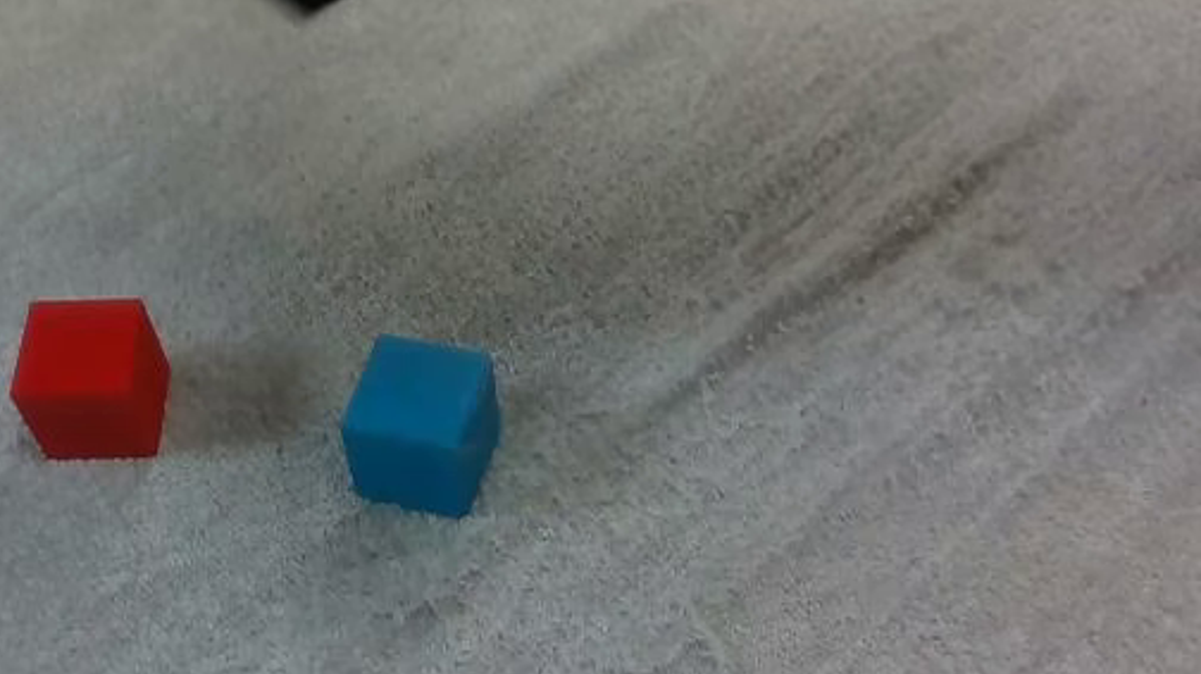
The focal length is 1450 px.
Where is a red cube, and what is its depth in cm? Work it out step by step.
Pixel: (94, 379)
Opposite edges: (87, 301), (91, 458)
Span in pixels = √((91 - 87)² + (458 - 301)²) = 157 px
True span ≈ 5.3 cm
Distance from the camera = focal length · true span / span in pixels = 1450 · 5.3 / 157 = 48.9 cm
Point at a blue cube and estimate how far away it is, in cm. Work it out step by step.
Pixel: (420, 420)
Opposite edges: (406, 507), (436, 341)
Span in pixels = √((436 - 406)² + (507 - 341)²) = 169 px
True span ≈ 5.6 cm
Distance from the camera = focal length · true span / span in pixels = 1450 · 5.6 / 169 = 48.0 cm
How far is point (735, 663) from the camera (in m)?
0.439
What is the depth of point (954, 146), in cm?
55.6
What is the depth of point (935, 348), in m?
0.501
